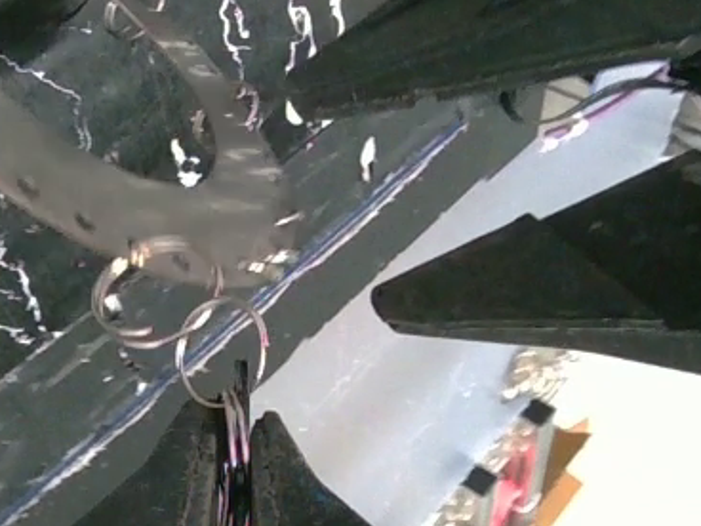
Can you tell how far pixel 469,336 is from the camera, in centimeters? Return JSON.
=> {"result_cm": 17}
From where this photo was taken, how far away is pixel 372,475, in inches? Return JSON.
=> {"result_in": 25}
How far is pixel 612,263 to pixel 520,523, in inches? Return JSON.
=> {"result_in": 36}
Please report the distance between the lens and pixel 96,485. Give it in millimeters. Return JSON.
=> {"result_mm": 358}
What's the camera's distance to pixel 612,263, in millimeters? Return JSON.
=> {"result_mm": 161}
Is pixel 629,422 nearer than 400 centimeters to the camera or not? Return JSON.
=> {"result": true}
